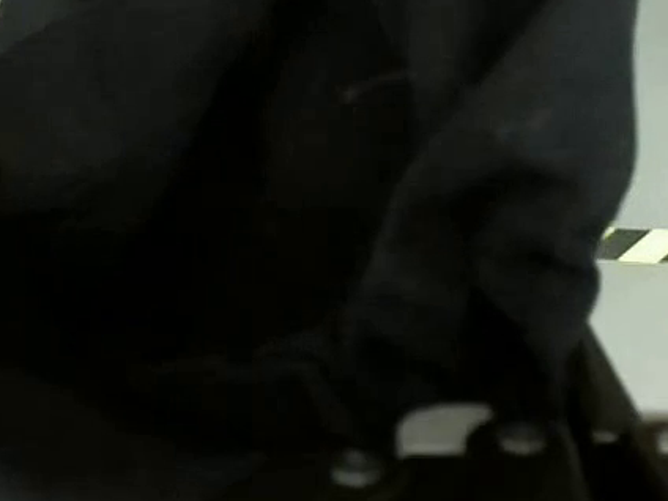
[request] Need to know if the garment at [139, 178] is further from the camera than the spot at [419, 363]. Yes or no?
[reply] Yes
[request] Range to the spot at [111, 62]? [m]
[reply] 0.191 m
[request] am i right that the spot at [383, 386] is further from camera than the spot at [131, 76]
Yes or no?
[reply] No
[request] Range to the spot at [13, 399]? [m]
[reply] 0.180 m
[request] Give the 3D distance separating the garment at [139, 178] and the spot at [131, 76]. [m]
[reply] 0.017 m
